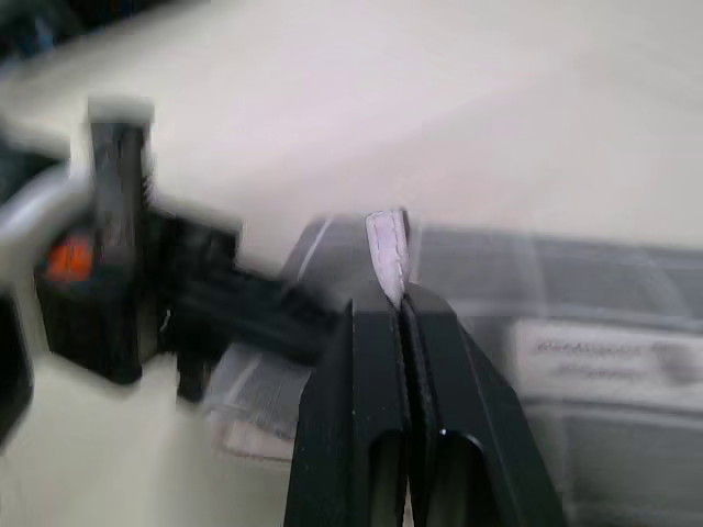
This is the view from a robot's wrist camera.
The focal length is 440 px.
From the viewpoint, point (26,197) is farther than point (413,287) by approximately 0.9 inches.
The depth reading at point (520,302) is 5.8 inches.
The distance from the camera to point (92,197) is 4.0 inches.
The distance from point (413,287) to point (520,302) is 2.9 inches.
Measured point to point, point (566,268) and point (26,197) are 6.7 inches apart.
